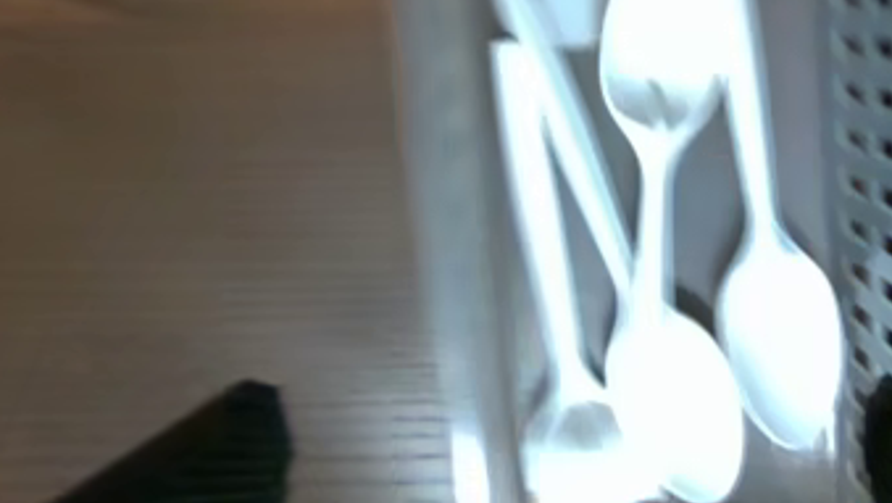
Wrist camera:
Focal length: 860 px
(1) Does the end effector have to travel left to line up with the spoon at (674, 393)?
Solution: no
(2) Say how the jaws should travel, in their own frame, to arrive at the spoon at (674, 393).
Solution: right: 3.5 centimeters, then down: 12.1 centimeters, then forward: 13.4 centimeters
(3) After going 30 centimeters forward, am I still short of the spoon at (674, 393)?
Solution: no
